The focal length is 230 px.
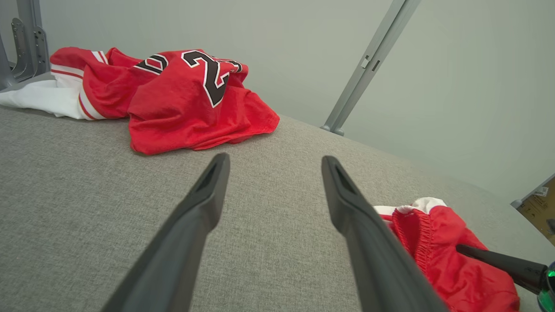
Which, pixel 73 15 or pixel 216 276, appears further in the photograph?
pixel 73 15

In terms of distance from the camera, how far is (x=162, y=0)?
50.6 centimetres

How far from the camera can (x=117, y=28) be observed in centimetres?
54.1

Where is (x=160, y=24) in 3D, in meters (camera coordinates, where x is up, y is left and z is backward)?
(0.322, 0.287, -0.540)

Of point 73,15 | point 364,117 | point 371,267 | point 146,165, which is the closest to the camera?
point 371,267

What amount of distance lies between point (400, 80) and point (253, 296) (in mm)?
726

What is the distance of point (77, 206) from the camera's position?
166 millimetres

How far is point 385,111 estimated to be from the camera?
75.4 cm

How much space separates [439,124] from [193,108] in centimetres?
81.7

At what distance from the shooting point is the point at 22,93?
8.29 inches

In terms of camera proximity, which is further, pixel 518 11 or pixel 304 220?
pixel 518 11

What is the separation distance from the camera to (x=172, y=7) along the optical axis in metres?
0.517

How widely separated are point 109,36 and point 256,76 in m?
0.393

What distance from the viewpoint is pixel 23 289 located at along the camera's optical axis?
0.395 ft

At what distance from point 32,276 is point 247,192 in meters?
0.166

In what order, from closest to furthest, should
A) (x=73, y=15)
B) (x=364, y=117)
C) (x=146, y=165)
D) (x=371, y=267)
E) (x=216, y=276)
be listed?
(x=371, y=267) → (x=216, y=276) → (x=146, y=165) → (x=73, y=15) → (x=364, y=117)

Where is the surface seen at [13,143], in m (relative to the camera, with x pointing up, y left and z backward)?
(0.011, 0.232, -0.182)

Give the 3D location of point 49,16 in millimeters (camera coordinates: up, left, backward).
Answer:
(351, 574, -517)

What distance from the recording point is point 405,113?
0.754 metres

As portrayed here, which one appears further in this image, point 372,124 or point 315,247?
point 372,124

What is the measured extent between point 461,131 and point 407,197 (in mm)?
619

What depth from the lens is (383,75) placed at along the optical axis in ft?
2.255

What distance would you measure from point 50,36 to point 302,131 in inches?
27.66
